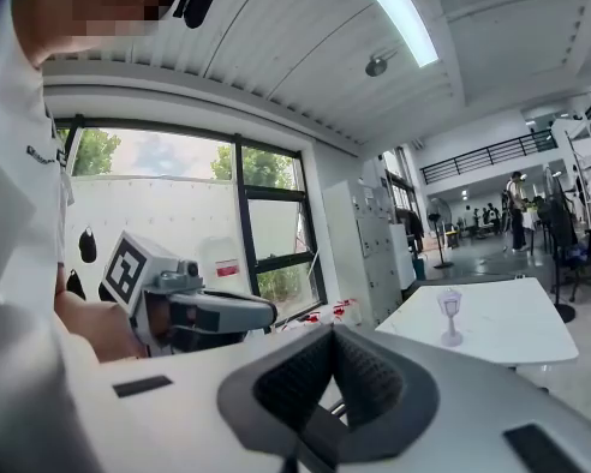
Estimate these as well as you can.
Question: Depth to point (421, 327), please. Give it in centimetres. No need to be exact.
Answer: 56 centimetres from the camera.

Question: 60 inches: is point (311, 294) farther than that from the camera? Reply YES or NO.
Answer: YES.

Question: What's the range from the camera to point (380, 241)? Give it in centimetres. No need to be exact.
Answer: Approximately 207 centimetres.

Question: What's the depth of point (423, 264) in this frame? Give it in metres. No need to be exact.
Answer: Somewhere near 2.68 metres.

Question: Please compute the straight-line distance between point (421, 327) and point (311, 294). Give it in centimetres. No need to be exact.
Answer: Looks like 194 centimetres.

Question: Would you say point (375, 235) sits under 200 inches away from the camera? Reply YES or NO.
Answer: YES.

